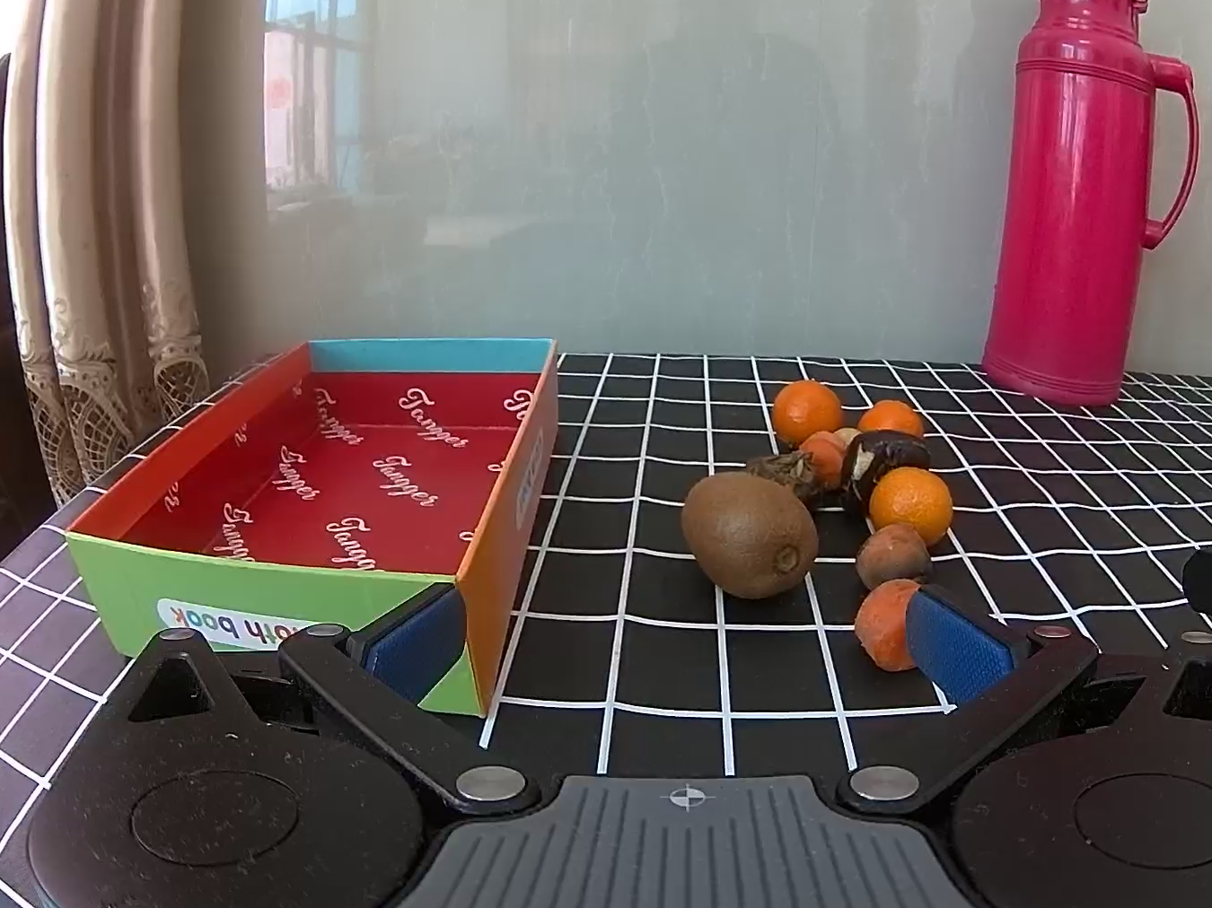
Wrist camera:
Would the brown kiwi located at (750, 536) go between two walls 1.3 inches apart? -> No.
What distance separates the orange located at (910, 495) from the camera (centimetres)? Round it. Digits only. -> 29
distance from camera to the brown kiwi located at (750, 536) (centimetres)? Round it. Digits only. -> 25
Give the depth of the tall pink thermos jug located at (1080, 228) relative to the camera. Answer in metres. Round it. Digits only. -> 0.46
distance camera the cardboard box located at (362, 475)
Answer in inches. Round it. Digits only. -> 13
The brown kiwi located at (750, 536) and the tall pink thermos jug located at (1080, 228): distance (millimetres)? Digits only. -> 412
